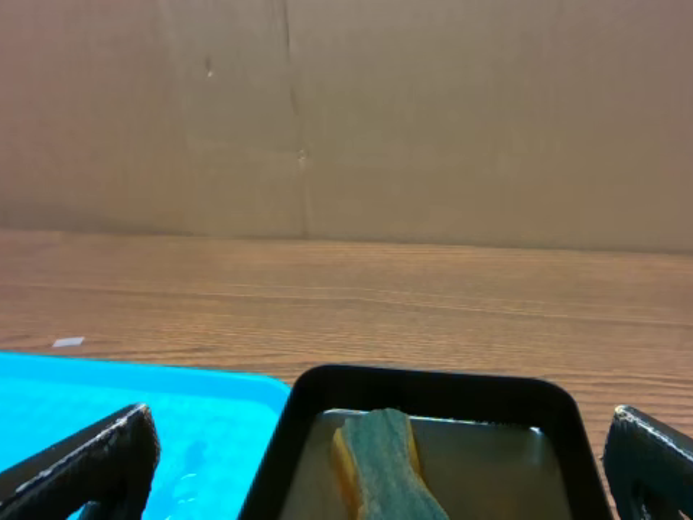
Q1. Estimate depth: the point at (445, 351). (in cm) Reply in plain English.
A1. The camera is 41.5 cm from the point at (445, 351).

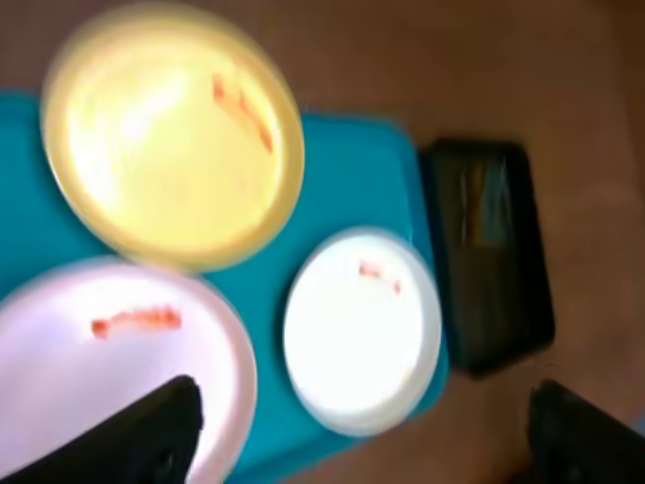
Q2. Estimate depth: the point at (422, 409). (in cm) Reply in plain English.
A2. The camera is 45.6 cm from the point at (422, 409).

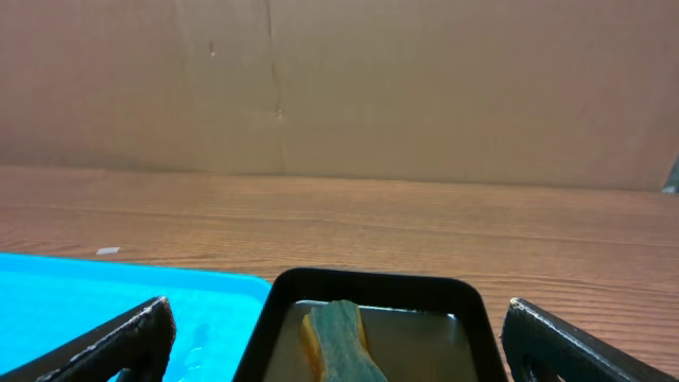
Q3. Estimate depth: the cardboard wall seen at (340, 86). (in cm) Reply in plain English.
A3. The camera is 56.8 cm from the cardboard wall seen at (340, 86).

